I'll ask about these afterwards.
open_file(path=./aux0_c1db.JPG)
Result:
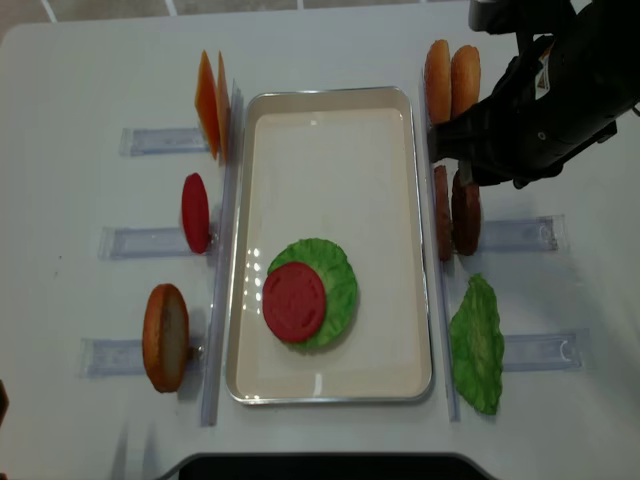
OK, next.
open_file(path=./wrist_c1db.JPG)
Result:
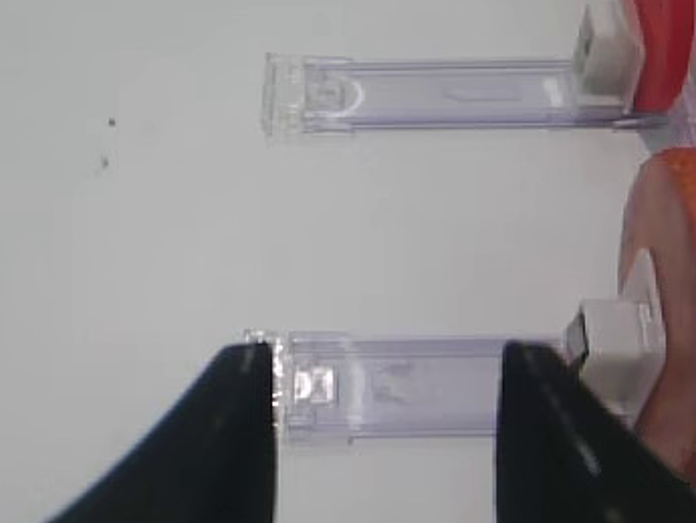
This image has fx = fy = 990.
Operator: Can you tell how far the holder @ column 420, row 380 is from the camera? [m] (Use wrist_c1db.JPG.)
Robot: Around 0.332 m
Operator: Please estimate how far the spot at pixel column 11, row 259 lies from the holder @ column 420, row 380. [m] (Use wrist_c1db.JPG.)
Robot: Around 0.157 m
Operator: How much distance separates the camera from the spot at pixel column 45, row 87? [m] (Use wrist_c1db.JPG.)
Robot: Around 0.406 m
